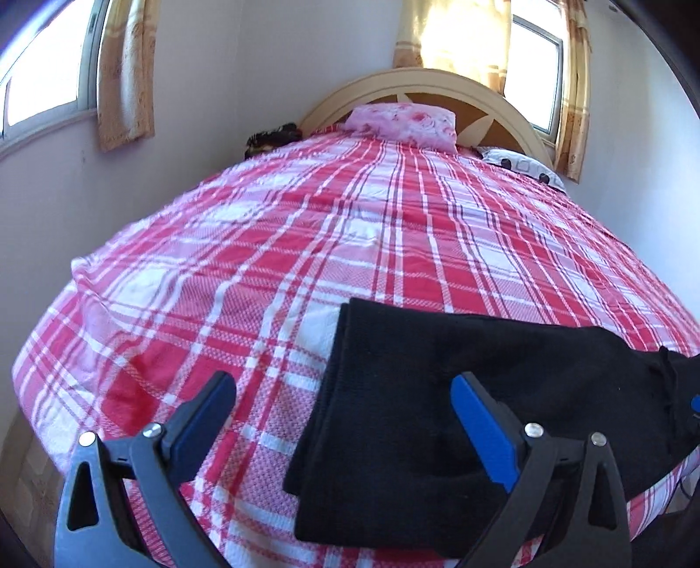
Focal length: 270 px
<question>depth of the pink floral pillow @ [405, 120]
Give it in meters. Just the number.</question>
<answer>1.032</answer>
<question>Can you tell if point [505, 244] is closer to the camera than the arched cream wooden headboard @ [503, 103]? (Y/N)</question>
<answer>Y</answer>
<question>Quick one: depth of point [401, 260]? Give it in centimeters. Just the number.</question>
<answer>24.7</answer>
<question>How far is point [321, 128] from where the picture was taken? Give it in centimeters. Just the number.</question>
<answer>149.5</answer>
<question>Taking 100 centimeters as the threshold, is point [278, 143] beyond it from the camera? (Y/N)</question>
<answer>Y</answer>
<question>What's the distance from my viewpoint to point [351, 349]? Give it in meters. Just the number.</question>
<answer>0.129</answer>
